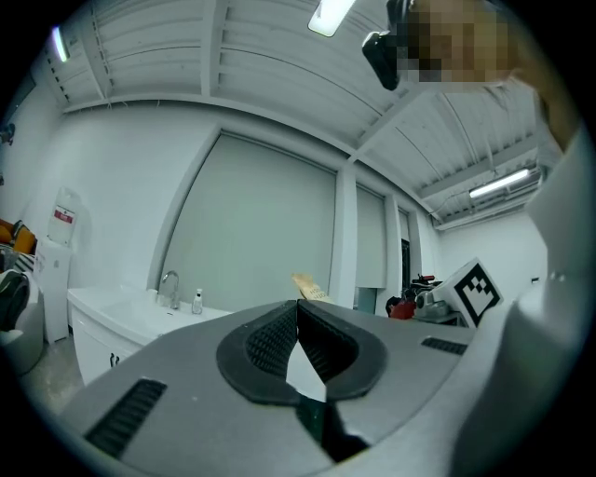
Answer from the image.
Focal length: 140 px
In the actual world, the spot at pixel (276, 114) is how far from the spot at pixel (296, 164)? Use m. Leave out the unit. 0.61
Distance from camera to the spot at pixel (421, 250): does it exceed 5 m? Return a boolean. False
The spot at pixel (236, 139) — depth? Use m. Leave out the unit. 1.36
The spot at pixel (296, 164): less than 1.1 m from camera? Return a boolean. False
